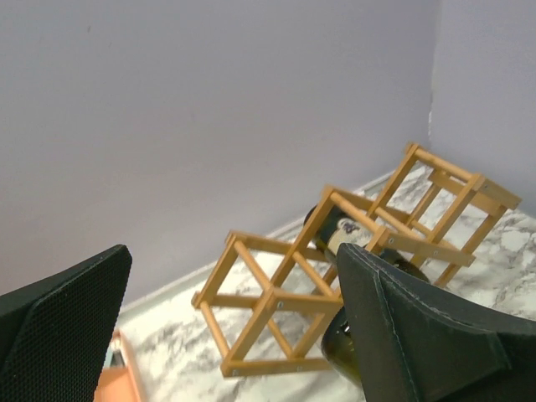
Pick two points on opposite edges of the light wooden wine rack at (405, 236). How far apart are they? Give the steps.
Actual size ≈ 43.1 cm
Edges: (212, 333), (505, 189)
Size in pixels = √((505 − 212)² + (333 − 189)²) = 326 px
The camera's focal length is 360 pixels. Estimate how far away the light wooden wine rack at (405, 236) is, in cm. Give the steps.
Depth = focal length × actual size / size in pixels = 360 × 43.1 / 326 = 47.6 cm
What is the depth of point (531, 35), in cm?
58.6
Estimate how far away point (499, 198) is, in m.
0.489
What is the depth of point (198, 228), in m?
0.727
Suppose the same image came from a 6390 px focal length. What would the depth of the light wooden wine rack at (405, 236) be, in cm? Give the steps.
Depth = focal length × actual size / size in pixels = 6390 × 43.1 / 326 = 844.8 cm
